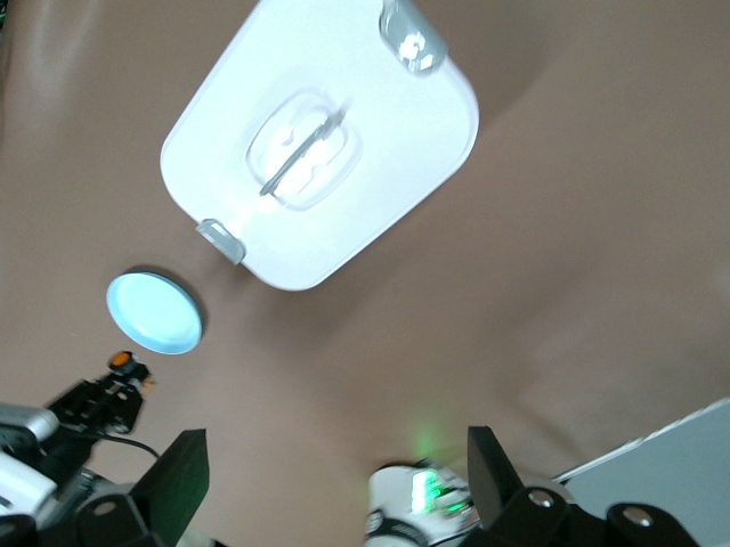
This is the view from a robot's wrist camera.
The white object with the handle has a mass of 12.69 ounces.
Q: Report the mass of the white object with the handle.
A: 12.69 ounces
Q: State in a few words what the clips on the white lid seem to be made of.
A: Translucent grey plastic
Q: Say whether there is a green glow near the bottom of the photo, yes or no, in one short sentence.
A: Yes, there is a green glow near the bottom.
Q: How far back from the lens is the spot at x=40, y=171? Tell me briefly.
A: It's about 72.0 cm away.
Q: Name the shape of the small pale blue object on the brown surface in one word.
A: Oval
